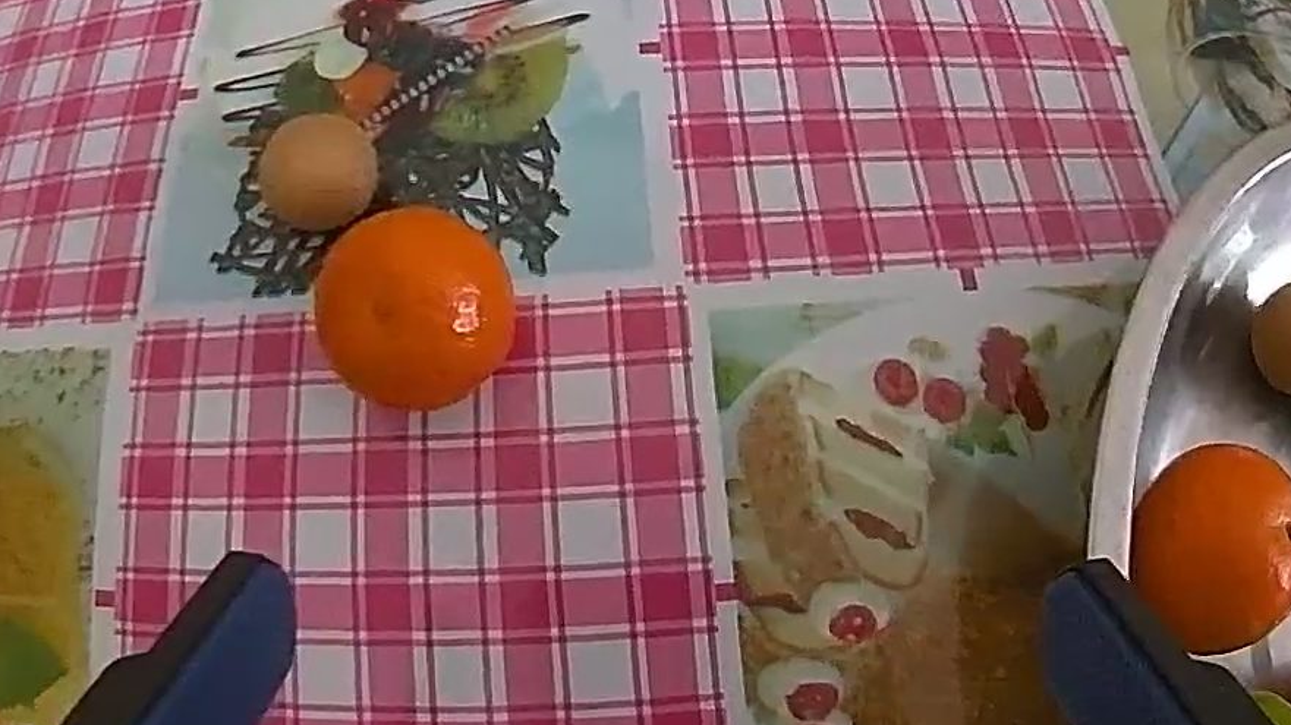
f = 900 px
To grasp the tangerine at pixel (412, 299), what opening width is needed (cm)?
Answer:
3.6 centimeters
